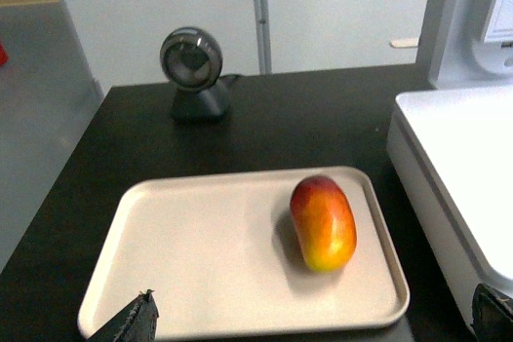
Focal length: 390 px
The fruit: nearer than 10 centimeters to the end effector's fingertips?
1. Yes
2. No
2
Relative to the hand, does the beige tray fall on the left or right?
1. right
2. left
2
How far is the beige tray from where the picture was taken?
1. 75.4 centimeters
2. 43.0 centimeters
2
